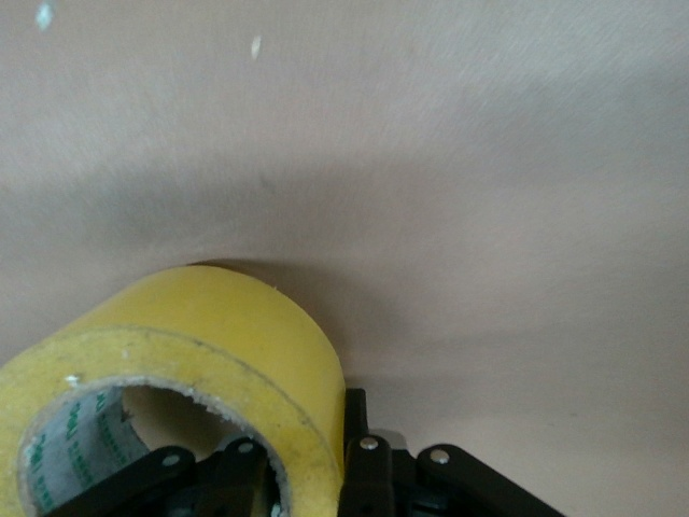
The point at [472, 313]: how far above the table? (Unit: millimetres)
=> It's 0 millimeters up.
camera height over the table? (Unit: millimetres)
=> It's 136 millimeters up.
